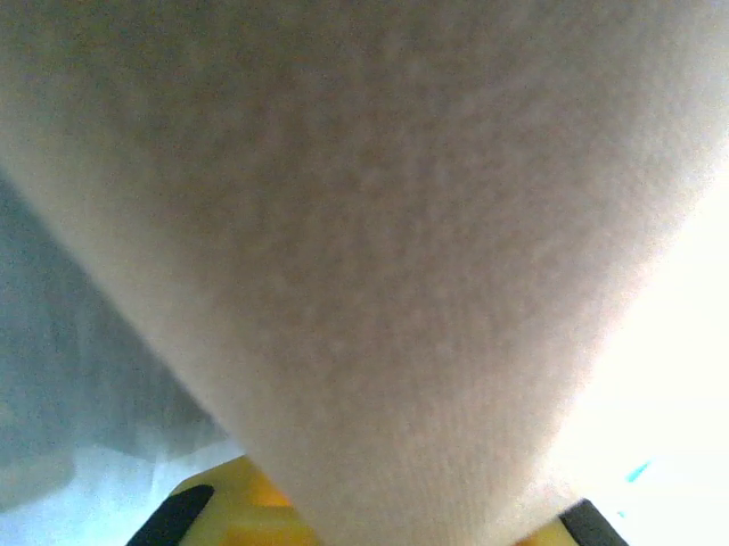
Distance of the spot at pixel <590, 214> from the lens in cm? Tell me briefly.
The depth is 5.5cm.
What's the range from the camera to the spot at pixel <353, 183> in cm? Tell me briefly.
4.7cm or so.
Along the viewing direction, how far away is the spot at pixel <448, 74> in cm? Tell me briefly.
About 4.7cm from the camera.
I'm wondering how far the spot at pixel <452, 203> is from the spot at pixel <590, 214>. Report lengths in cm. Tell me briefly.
Straight line: 1.8cm.
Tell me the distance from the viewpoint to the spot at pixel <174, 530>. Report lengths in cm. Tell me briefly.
About 5.4cm from the camera.
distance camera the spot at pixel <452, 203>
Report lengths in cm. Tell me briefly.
5.1cm, roughly.
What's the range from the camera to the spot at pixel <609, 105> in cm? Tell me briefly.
5.2cm.
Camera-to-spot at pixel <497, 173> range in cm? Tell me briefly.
Approximately 5.1cm.
